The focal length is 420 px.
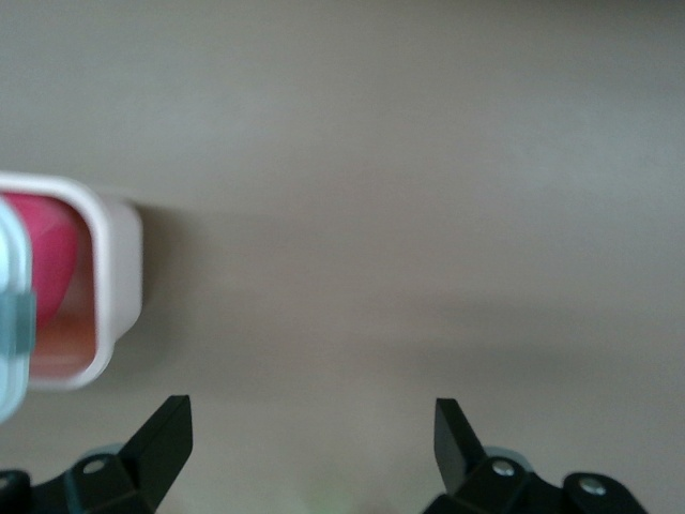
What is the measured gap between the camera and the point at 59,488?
107mm

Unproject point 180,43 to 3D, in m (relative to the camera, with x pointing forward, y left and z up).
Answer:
(0.542, 0.218, 0.284)

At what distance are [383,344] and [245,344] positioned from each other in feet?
0.671

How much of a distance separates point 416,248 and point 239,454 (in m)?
0.420

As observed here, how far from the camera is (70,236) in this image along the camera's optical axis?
50.5 cm

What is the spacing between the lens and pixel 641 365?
63.0 centimetres

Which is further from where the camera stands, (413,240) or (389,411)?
(389,411)

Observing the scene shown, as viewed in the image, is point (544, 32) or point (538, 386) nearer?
point (544, 32)

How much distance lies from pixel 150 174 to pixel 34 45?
8.48 inches

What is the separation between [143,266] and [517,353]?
22.22 inches

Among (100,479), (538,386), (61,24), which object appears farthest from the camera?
(538,386)

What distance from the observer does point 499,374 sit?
24.72 inches

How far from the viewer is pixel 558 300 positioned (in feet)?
2.001

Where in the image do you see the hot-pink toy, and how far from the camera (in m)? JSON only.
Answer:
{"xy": [48, 262], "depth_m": 0.467}

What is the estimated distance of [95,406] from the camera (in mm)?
624

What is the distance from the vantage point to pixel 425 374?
62.6cm

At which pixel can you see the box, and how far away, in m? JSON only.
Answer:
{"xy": [116, 283], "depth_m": 0.482}

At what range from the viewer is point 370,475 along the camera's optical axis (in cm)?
65.3

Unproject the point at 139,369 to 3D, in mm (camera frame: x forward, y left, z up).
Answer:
(616, 308, -167)
